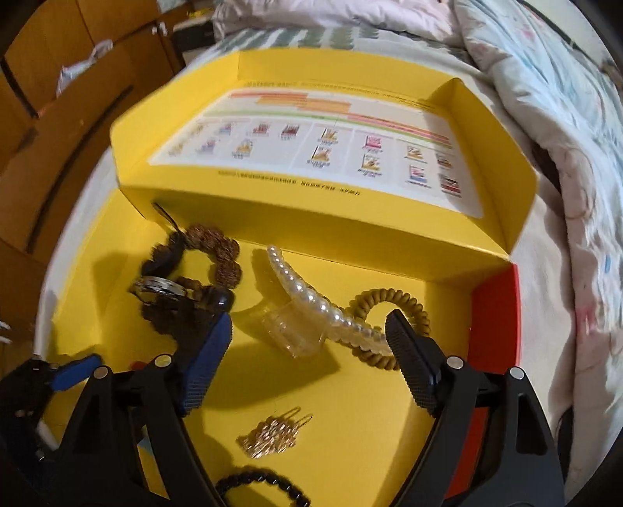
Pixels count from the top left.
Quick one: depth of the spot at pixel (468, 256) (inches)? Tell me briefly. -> Close to 5.0 inches.
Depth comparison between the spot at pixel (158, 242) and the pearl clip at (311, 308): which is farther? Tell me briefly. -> The spot at pixel (158, 242), I'd say.
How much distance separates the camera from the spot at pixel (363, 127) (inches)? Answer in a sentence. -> The spot at pixel (363, 127) sits about 7.5 inches away.
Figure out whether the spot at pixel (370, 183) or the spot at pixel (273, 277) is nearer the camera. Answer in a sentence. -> The spot at pixel (370, 183) is nearer.
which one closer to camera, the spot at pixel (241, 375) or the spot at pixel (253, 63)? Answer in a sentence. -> The closer one is the spot at pixel (241, 375).
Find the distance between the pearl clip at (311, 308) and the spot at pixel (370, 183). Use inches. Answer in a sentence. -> I get 3.4 inches.
